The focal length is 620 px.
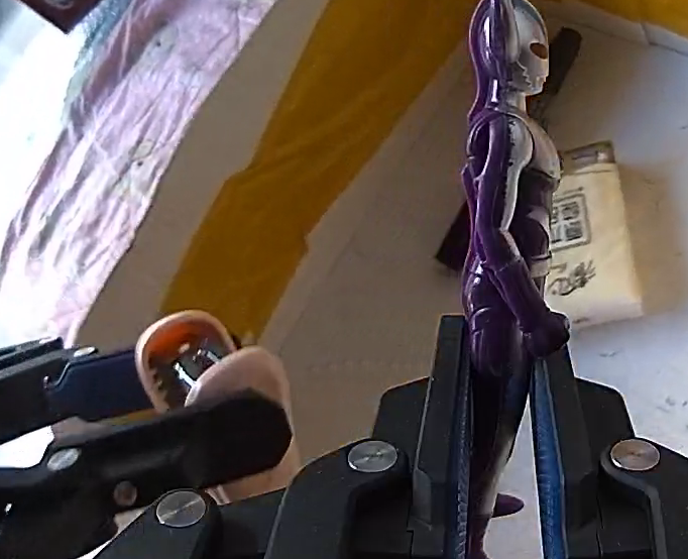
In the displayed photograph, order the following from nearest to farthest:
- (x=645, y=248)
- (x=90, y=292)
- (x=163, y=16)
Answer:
(x=645, y=248)
(x=90, y=292)
(x=163, y=16)

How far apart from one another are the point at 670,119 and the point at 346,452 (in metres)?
0.24

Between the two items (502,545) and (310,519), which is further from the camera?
(502,545)

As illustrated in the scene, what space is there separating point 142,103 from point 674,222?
43.3 cm

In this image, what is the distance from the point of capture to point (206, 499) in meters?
0.08

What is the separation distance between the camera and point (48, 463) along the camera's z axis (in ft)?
0.36

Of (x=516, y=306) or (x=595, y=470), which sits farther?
(x=516, y=306)

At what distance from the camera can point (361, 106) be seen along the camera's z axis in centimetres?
28.7

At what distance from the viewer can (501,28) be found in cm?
10.2

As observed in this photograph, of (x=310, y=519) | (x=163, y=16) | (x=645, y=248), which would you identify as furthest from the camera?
(x=163, y=16)

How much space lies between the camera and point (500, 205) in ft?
0.33

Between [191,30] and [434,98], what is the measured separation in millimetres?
287

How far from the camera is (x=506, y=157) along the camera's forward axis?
99 mm

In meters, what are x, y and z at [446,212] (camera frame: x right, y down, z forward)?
(0.050, -0.033, 0.303)

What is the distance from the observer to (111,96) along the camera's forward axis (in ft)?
1.77

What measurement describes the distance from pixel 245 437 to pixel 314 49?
0.18 meters

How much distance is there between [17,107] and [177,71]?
1.008 feet

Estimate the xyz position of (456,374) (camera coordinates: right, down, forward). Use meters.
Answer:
(0.018, 0.016, 0.101)

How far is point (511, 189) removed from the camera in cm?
10.0

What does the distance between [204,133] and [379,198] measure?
112 millimetres

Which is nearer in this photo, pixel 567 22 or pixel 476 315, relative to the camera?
pixel 476 315

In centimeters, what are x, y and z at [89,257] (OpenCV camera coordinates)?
(-21.0, -1.0, 48.1)

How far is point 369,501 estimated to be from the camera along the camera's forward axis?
0.08 metres
